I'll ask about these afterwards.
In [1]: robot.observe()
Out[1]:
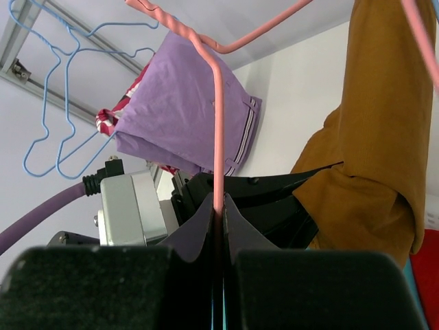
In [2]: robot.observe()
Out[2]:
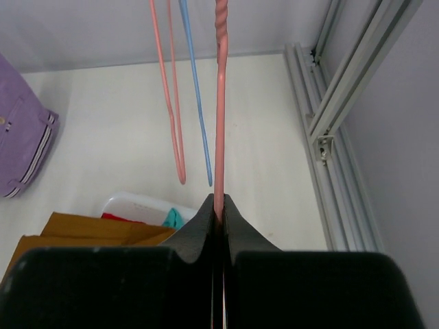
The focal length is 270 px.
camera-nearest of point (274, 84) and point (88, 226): Point (88, 226).
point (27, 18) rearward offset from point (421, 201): 7.9 inches.
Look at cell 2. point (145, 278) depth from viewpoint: 1.3 inches.
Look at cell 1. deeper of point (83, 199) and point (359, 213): Point (83, 199).
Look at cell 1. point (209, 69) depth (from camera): 21.5 inches.
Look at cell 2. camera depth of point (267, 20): 27.2 inches.
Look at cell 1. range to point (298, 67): 26.5 inches.
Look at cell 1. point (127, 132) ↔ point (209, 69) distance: 8.4 inches.
